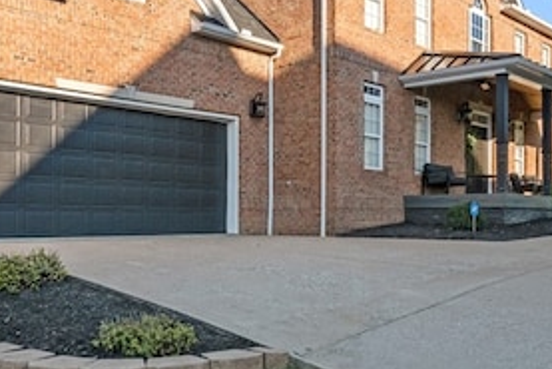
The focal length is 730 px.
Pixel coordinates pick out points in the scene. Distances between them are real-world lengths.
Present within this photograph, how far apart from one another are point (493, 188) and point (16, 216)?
474 inches

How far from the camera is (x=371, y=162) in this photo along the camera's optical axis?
627 inches

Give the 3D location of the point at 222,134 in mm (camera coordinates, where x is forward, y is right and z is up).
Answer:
(14804, -1100, 1037)

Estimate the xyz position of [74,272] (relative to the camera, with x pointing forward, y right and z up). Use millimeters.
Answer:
(8327, -2264, -964)

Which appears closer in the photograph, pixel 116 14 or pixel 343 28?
pixel 116 14

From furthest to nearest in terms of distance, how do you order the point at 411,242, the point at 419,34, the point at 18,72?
1. the point at 419,34
2. the point at 411,242
3. the point at 18,72

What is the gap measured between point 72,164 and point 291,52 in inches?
220

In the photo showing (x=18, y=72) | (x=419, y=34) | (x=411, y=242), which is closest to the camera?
(x=18, y=72)

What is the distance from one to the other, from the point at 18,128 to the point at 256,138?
5.35 metres

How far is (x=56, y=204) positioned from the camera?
1185 cm

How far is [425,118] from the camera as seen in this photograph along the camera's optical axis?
1764cm

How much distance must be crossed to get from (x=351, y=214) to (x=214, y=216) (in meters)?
2.83

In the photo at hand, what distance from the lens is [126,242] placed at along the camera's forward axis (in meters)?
11.7

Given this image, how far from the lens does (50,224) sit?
1182 centimetres

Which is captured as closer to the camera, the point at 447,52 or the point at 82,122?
the point at 82,122

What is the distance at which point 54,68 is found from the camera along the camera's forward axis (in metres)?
11.5

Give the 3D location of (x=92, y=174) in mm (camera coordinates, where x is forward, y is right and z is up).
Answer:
(12371, -3114, 190)

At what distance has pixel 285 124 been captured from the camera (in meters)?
15.6

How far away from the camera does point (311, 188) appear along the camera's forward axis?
15.0m

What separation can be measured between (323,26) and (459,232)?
194 inches

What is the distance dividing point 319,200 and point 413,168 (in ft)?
10.6

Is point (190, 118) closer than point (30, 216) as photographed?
No

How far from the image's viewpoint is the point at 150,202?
43.9 feet
